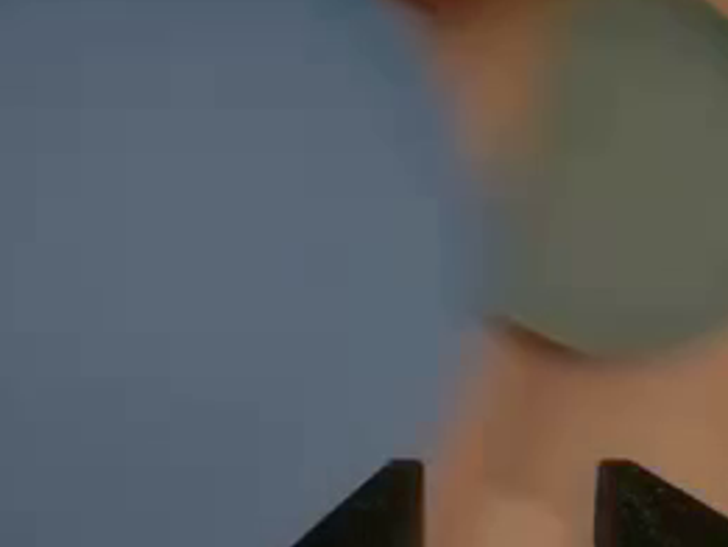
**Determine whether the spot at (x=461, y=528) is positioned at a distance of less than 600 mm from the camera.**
Yes

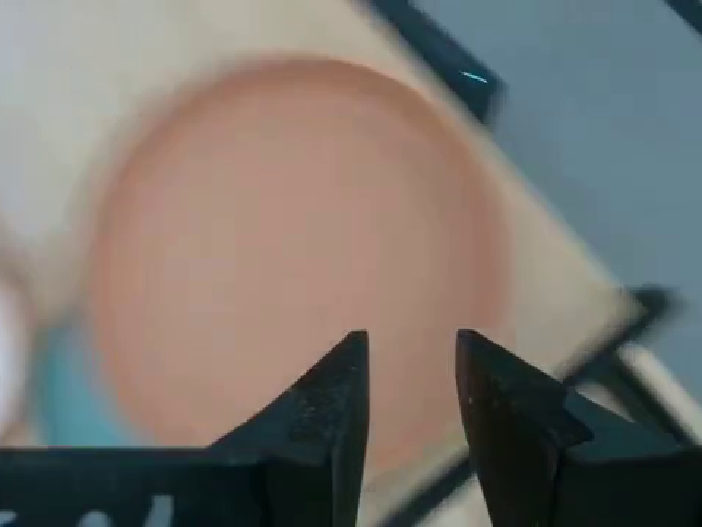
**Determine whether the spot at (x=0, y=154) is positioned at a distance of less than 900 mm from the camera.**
Yes

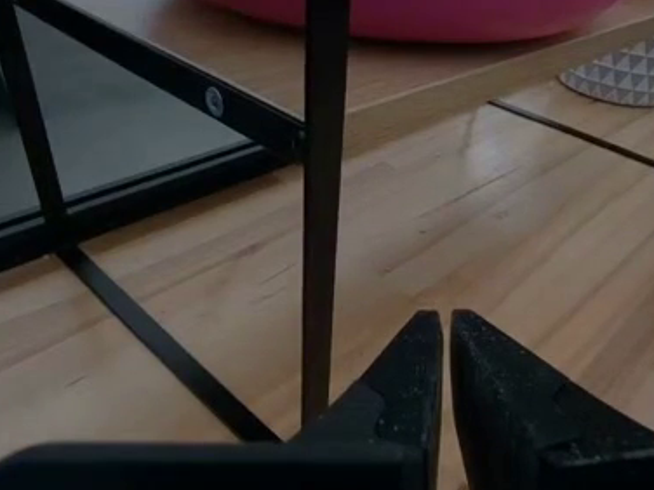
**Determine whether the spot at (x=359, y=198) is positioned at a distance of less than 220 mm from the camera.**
No

